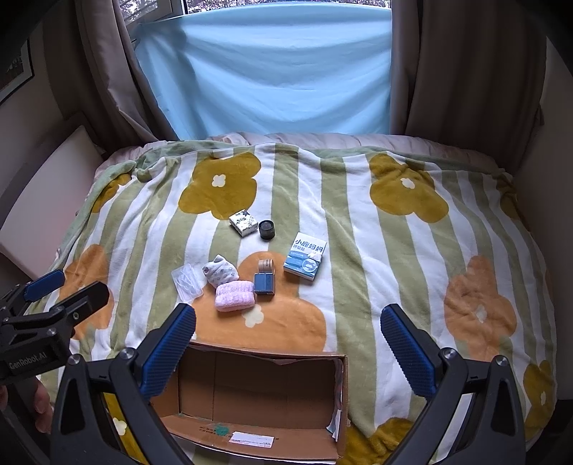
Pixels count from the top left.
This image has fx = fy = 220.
Along the camera's viewing axis, the striped flower blanket near [412, 272] is 41.5 cm out.
Along the camera's viewing axis, the light blue sheet near [272, 72] is 70.2 cm out.
Along the camera's viewing axis, the spot at [383, 356] is 32.8 cm out.
Along the camera's viewing axis, the spot at [274, 152] is 66.1 cm out.
Along the camera's viewing axis, the spot at [244, 249] is 49.2 cm out.
Along the camera's viewing axis, the spot at [208, 85] is 74.3 cm out.
